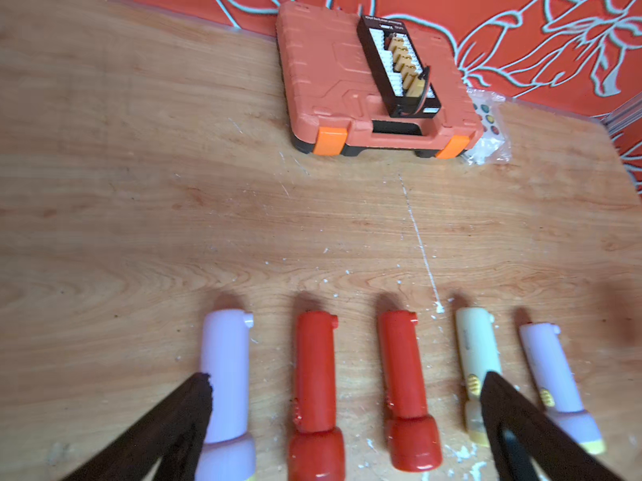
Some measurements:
what's the forward distance to the lilac flashlight from the fingertips along the approach axis
A rough figure will do.

about 140 millimeters

how much do we shift the wrist sideways to center the fingers on the lilac flashlight
A rough figure will do.

right by 231 millimeters

